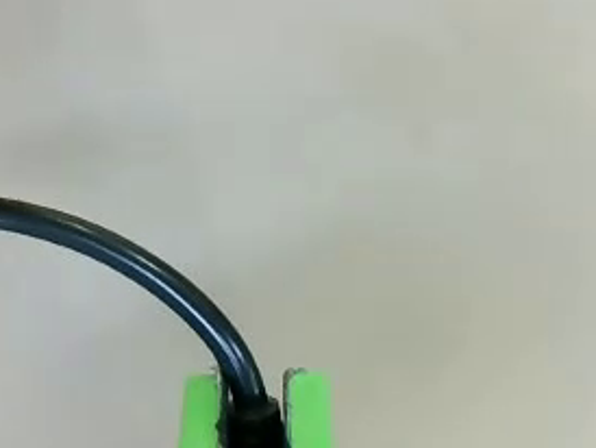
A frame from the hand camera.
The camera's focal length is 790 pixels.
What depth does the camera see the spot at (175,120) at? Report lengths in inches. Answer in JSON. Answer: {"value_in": 12.7}
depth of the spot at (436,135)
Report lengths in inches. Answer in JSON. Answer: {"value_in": 13.0}
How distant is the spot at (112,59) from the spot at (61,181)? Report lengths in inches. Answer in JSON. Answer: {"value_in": 2.2}
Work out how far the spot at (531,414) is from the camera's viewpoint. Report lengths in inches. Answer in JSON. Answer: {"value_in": 13.5}
